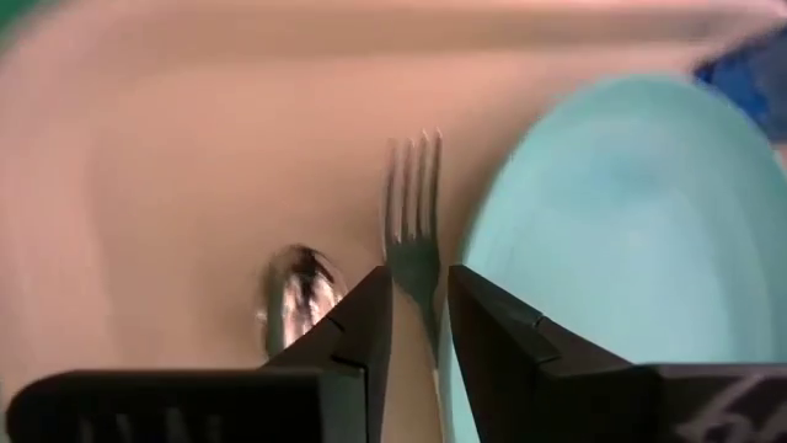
If the hand keeps moving straight where it points, how far until the fingertips are level with the spoon at column 295, row 302?
Answer:
2.1 cm
Are my finger tips less than 3.9 cm off from the fork at column 412, row 211? (Y/N)
Answer:
N
How far away along the pointing direction is the plate at column 616, row 222 from the gripper fingertips?
Answer:
9.8 cm
wrist camera vertical offset from the gripper's centerline to the tray at column 185, row 147
Answer:
3.2 cm up
Which direction, left or right, aligns the end effector with the tray at column 185, row 147?
Answer:
left
how much up/down does the arm need to go, in the gripper's own frame, to face the spoon at column 295, row 302 straight on
Answer:
1.7 cm down
With respect to the gripper, is the plate at column 616, row 222 located on the left or on the right?
Answer:
right
